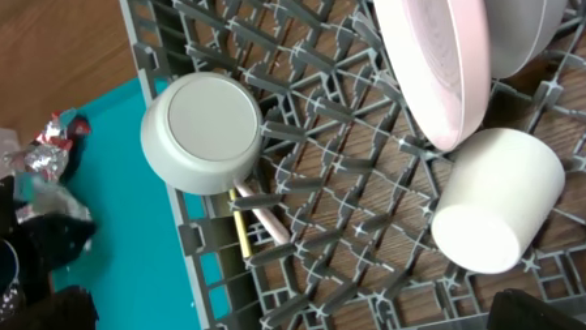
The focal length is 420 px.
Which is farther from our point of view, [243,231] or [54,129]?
[54,129]

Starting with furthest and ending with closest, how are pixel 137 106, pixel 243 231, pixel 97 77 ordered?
pixel 97 77 > pixel 137 106 > pixel 243 231

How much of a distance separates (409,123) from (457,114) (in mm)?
77

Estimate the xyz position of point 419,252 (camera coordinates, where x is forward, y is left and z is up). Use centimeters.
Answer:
(38.6, -11.4, -7.9)

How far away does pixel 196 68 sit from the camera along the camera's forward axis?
19.21 inches

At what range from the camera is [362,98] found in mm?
413

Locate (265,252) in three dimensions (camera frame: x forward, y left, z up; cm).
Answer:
(38.9, 2.5, -8.0)

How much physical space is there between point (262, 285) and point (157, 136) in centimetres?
19.4

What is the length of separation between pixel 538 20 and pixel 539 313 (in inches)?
8.22

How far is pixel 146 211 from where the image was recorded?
0.541m

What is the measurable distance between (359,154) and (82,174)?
40.6 centimetres

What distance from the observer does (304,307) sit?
41.6 centimetres

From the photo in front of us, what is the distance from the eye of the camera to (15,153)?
2.099 ft

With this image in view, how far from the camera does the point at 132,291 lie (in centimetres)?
55.0

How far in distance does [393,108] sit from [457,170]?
0.350 feet

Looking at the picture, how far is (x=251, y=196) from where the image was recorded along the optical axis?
39.5cm

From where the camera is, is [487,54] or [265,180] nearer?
[487,54]

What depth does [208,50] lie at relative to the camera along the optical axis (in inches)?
16.58

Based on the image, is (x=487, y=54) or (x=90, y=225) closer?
(x=487, y=54)

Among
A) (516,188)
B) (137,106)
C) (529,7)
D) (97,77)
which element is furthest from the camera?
(97,77)

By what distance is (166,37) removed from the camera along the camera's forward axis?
47.1cm

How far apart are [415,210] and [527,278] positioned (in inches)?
4.08

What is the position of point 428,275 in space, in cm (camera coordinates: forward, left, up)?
(38.3, -12.2, -9.9)
